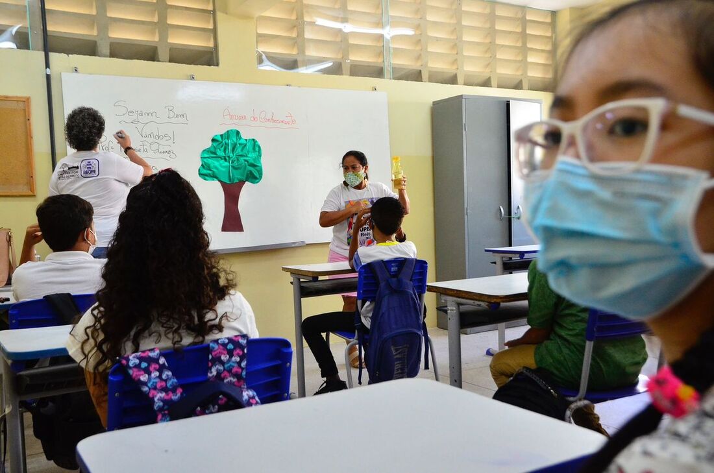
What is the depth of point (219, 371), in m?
1.297
